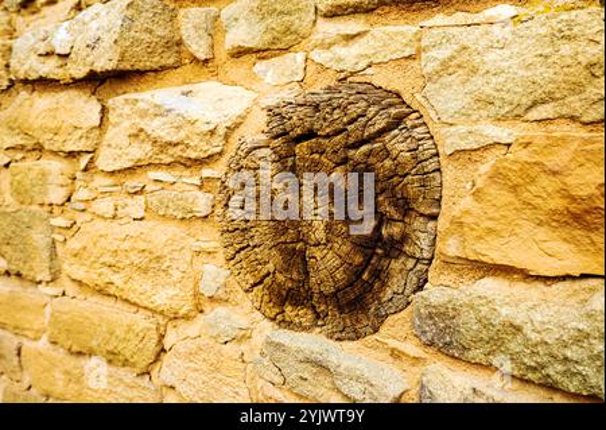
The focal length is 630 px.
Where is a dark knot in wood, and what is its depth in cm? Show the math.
Position in the image: (329, 248)
Endpoints: (307, 329), (372, 86)
Span in the image = sqrt((372 - 307)**2 + (329 - 86)**2) = 252 px
True span ~ 28.4 cm
Distance = focal length * true span / span in the image = 630 * 28.4 / 252 = 71.0 cm
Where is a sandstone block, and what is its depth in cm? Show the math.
Position in the image: (171, 124)
Endpoints: (101, 144), (253, 99)
Span in the image = sqrt((253 - 101)**2 + (144 - 99)**2) = 159 px
True span ~ 21.2 cm
Distance = focal length * true span / span in the image = 630 * 21.2 / 159 = 84.0 cm
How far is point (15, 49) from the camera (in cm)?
100.1
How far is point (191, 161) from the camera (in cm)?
83.4
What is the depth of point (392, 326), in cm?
70.5
